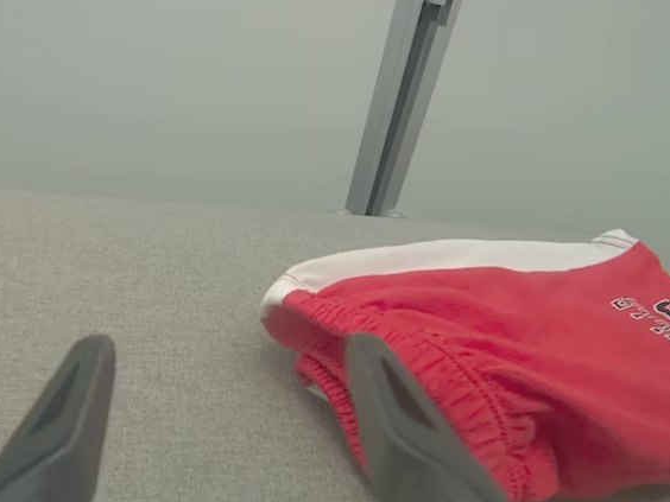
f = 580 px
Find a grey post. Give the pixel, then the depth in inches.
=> (427,37), 27.4 in
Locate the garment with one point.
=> (549,357)
